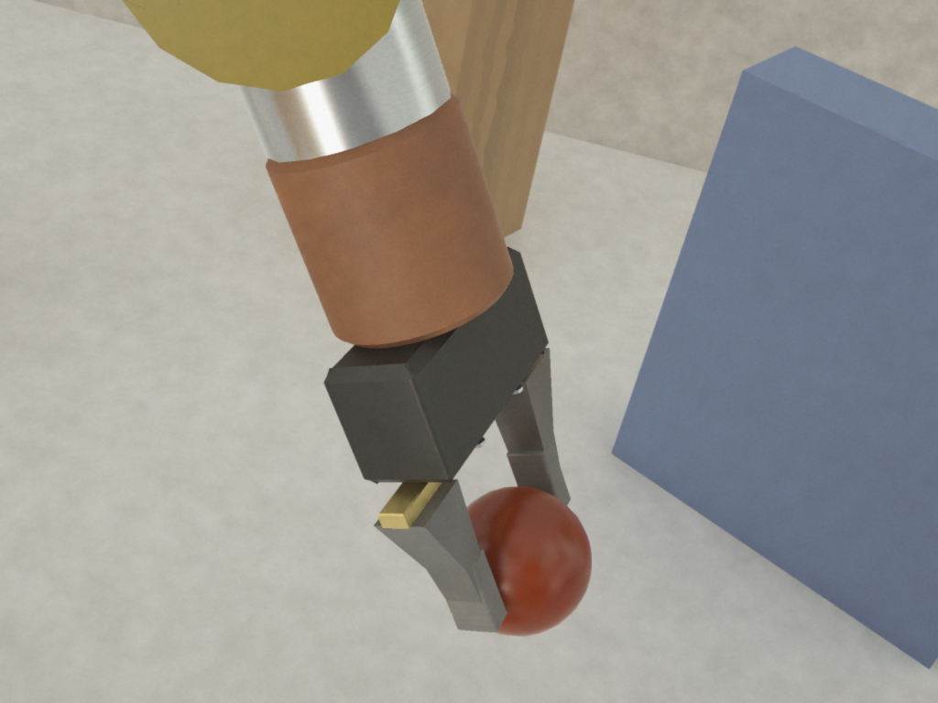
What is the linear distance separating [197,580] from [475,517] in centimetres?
169.3

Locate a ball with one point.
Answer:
(532,556)

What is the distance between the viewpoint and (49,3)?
12.198 feet

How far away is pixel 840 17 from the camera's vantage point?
3.210 m

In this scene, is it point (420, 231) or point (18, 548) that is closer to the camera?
point (420, 231)

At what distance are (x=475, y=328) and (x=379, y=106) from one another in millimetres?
86

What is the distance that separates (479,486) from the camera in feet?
7.552

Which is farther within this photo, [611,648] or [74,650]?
[611,648]

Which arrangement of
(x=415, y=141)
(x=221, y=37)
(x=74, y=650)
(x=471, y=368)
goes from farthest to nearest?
(x=74, y=650)
(x=471, y=368)
(x=415, y=141)
(x=221, y=37)

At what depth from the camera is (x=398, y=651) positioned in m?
1.952

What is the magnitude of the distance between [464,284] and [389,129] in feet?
0.178

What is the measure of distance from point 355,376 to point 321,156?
7.0 centimetres

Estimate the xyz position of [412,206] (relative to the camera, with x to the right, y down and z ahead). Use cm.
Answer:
(-1.7, -4.4, 33.5)

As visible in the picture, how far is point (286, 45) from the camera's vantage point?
30.8 centimetres

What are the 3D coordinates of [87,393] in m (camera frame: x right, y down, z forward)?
(-0.794, 0.087, 2.321)

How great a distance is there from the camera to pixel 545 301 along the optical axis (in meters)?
2.861

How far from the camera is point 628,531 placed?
2274 mm

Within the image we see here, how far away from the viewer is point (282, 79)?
0.314m
